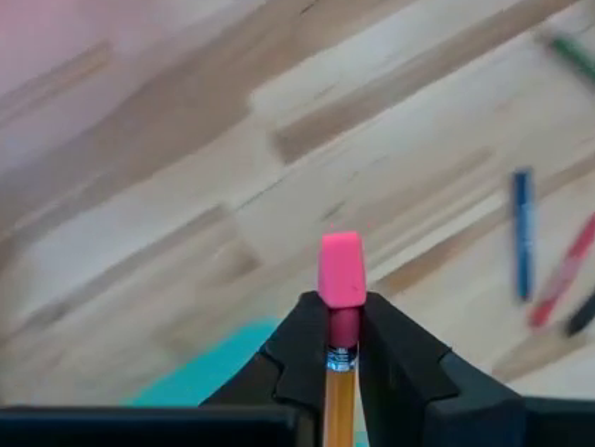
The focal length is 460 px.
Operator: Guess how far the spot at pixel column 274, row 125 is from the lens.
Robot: 25.8 cm.
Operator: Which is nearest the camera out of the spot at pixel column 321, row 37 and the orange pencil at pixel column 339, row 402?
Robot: The orange pencil at pixel column 339, row 402.
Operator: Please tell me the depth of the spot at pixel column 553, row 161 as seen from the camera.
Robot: 28.9 cm.
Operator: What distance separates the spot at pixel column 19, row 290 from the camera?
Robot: 25.3 cm.
